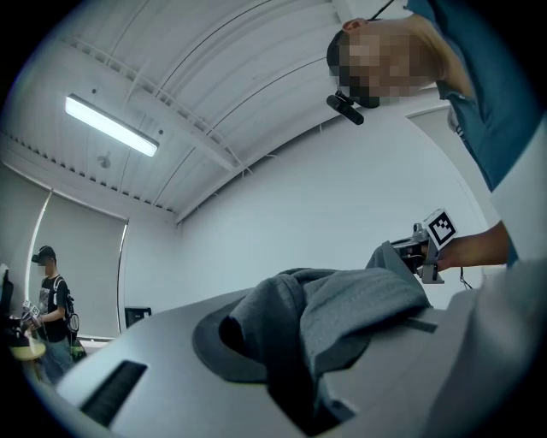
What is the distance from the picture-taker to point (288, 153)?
1.430 meters

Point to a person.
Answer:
(53,299)

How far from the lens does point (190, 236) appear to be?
2.079 meters

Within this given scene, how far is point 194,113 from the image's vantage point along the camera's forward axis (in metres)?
0.981

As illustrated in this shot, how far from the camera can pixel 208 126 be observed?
1.147 m

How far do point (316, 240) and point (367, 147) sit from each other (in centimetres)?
99.5

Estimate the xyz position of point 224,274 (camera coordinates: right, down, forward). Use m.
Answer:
(-0.604, 0.665, 1.440)

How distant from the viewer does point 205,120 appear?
1.085m

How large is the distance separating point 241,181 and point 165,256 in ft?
6.539

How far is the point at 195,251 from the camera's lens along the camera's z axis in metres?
1.869

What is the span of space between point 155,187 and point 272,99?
7.036ft

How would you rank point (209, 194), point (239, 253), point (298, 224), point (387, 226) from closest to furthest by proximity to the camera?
point (387, 226) → point (298, 224) → point (239, 253) → point (209, 194)

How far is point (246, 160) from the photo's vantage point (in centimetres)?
149.3

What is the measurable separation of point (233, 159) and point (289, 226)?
115.1 centimetres

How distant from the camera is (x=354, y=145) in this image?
3.396ft

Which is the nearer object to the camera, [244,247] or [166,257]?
[244,247]

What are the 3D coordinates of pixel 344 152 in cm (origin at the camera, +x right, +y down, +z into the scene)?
(67.7, -64.0, 106.6)

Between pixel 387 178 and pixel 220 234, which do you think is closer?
pixel 387 178
